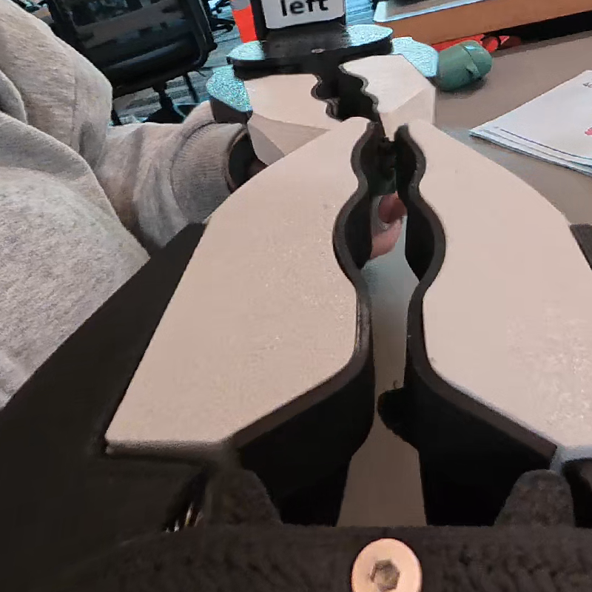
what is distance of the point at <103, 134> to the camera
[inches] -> 15.0 inches
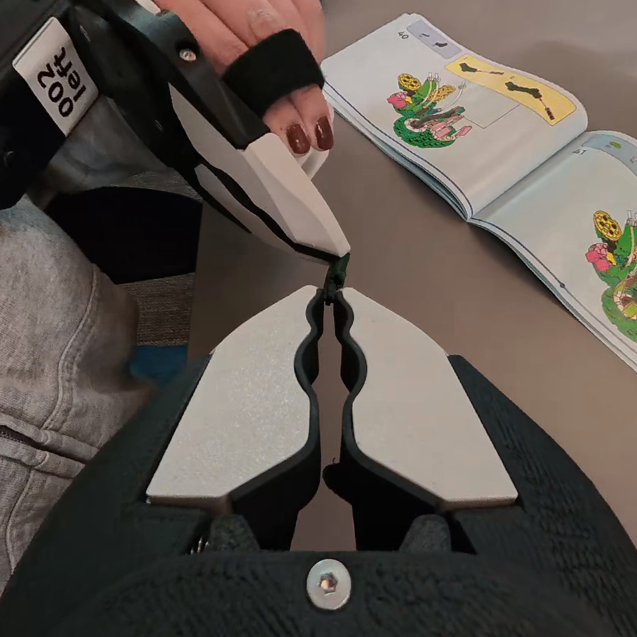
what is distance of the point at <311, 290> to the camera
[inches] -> 4.8 inches
